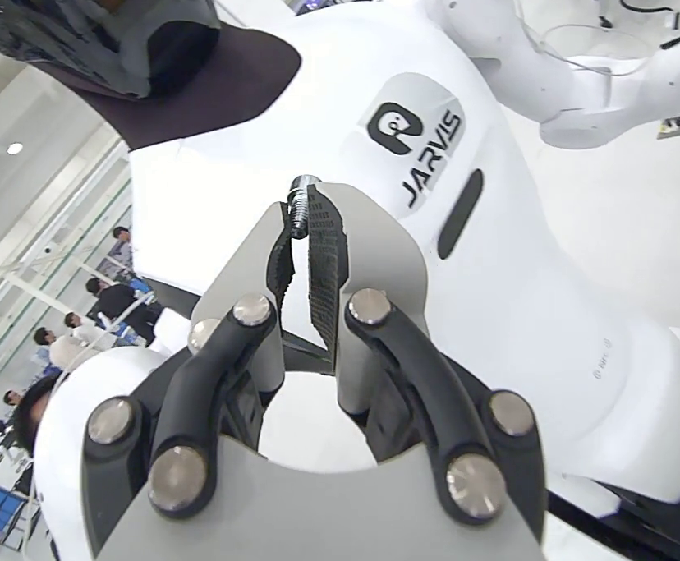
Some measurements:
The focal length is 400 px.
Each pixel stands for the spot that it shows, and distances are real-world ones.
Q: How much is the distance from the point at <431, 414> to the point at <551, 333>?
A: 308 millimeters
Q: Are the camera and the point at <431, 414> more than 33 millimeters apart? Reply YES or NO.
A: YES
Q: the point at <19, 201> further from lens than the point at <208, 203>
Reply YES or NO.
A: YES
Q: How far back from the lens is the point at <204, 169>?
A: 245 millimeters
Q: What's the straight distance from the point at <208, 203> over to the point at <19, 201>?
A: 5856 millimeters
Q: Give me the depth of the point at <551, 333>.
A: 335 millimeters
Q: Out of the point at <489, 25> and the point at <638, 328>, which is closer in?
A: The point at <489, 25>
Q: How far do you reckon the point at <638, 328> is from the point at <204, 169>?
A: 432 millimeters
